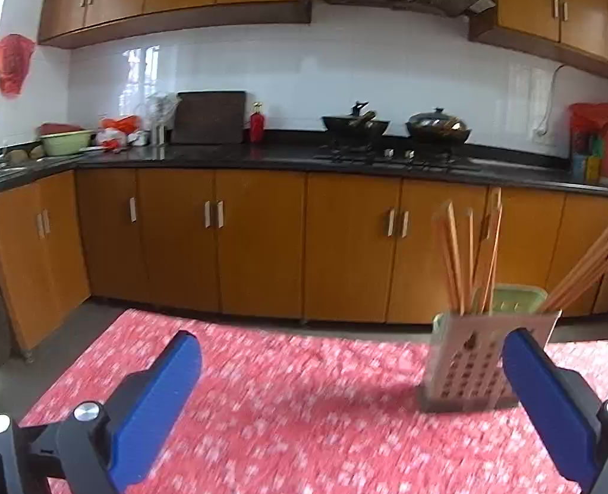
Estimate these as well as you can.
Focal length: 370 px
distance the point at (107, 278) and the point at (372, 125)
a) 2.11 meters b) 1.08 meters c) 1.51 meters
c) 1.51 meters
What is the distance between the camera and the point at (107, 278)?
a) 1.71 meters b) 3.02 meters
a) 1.71 meters
How far does the point at (129, 24) lie from the point of view of this shot?
a) 0.97 meters b) 1.55 meters
b) 1.55 meters
depth from camera for the point at (372, 125)
a) 0.73 meters b) 1.50 meters c) 3.08 meters d) 6.31 meters
b) 1.50 meters
